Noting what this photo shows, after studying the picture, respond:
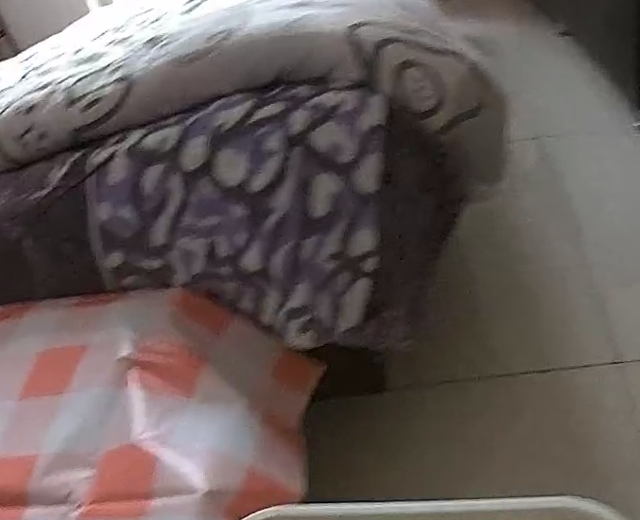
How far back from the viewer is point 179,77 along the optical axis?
54.6cm

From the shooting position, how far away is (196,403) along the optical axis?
404mm

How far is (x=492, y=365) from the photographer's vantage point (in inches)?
26.07

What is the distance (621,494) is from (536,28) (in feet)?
5.264

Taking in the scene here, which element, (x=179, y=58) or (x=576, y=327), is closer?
(x=179, y=58)

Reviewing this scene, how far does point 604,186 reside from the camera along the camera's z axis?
90.6cm

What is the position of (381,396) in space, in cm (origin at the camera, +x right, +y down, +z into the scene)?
(7.2, 16.0, 67.1)

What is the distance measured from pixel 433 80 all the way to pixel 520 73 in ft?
3.225

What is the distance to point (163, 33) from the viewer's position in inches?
25.66

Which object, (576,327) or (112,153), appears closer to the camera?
(112,153)

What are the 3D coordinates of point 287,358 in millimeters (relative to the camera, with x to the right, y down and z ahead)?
(-30, 89, 529)

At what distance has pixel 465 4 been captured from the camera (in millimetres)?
2088

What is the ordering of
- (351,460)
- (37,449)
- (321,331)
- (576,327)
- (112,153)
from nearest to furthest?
(37,449)
(321,331)
(112,153)
(351,460)
(576,327)

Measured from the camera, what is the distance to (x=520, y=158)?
1.034 m

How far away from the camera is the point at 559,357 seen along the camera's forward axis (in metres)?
0.642

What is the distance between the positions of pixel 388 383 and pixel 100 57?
1.835ft

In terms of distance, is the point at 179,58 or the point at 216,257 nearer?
the point at 216,257

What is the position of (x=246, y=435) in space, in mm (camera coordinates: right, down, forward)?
(-52, 115, 381)

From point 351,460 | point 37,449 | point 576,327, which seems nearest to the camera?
point 37,449

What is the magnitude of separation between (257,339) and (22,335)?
238 millimetres

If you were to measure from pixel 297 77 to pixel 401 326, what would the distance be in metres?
0.253

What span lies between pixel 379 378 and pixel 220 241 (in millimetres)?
277

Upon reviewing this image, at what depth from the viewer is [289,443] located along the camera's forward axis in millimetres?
413
